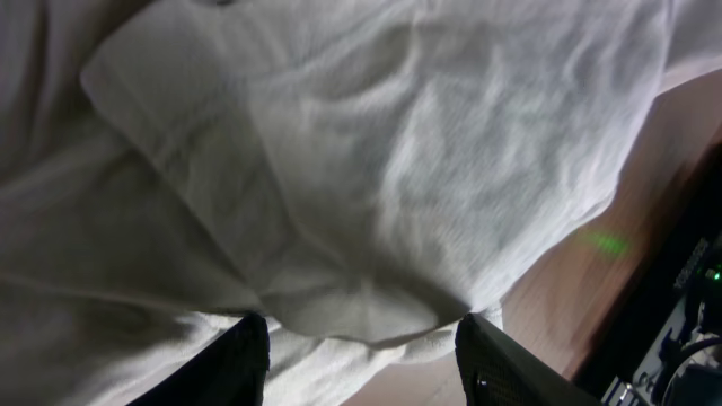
tool-frame up/down offset to the cloth at pixel (317,162) (centimeters; count down as positive): -2.8
the cloth at pixel (317,162) camera distance (centimeters): 12.9
the cloth at pixel (317,162) lateral offset (centimeters; positive means right): -1.5
